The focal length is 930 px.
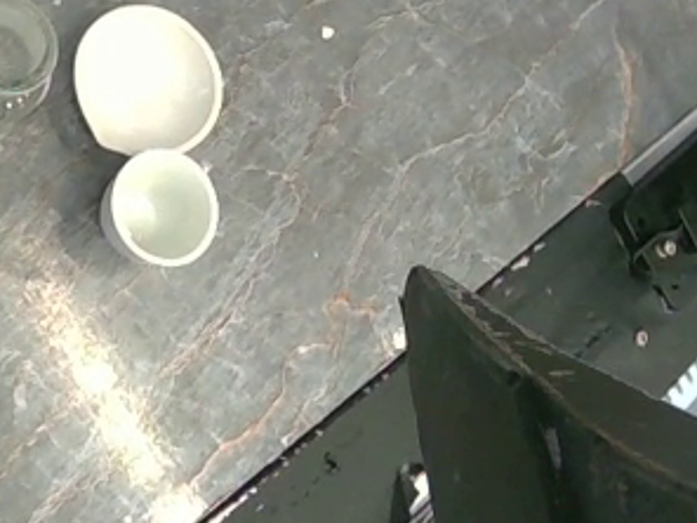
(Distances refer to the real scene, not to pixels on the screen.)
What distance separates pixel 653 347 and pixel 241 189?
262mm

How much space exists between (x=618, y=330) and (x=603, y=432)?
0.460 metres

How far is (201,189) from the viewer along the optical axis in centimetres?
36.2

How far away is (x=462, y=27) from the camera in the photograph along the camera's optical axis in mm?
498

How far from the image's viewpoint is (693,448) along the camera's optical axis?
0.084 metres

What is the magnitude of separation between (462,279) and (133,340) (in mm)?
178

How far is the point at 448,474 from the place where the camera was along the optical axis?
127 mm

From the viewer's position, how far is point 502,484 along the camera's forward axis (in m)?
0.106

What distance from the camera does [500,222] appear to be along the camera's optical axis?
1.633 ft

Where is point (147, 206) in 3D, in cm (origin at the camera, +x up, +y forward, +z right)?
(2.2, 36.2, -8.0)

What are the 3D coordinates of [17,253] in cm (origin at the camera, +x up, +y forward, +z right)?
(0.3, 35.4, -13.1)

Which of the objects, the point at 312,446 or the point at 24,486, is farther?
the point at 312,446

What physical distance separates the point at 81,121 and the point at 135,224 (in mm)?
53

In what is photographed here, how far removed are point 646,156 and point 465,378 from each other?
1.575 feet

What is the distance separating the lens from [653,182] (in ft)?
1.804

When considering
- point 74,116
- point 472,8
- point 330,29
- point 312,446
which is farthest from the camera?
point 472,8

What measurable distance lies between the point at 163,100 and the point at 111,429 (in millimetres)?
137

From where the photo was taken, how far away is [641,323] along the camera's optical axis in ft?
1.778

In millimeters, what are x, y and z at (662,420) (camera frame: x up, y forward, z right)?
(-14, 92, 29)

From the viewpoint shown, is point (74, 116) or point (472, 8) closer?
point (74, 116)

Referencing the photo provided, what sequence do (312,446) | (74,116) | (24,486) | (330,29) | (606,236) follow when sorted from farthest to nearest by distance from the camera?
(606,236)
(330,29)
(312,446)
(74,116)
(24,486)

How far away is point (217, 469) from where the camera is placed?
39.5 cm

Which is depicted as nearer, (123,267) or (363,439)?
(123,267)
